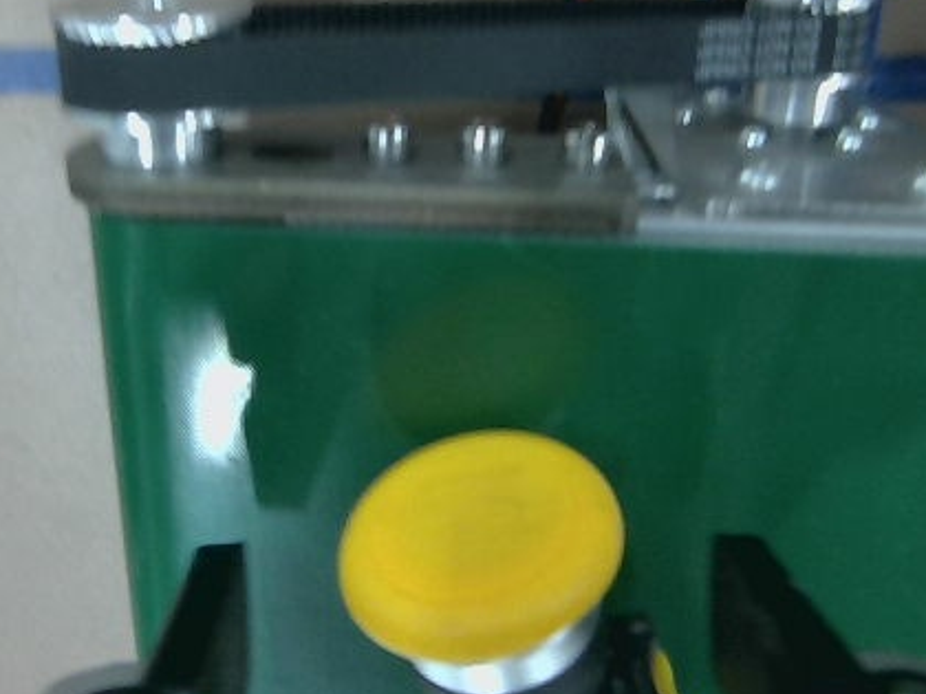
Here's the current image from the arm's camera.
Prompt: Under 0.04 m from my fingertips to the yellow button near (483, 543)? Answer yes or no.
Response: yes

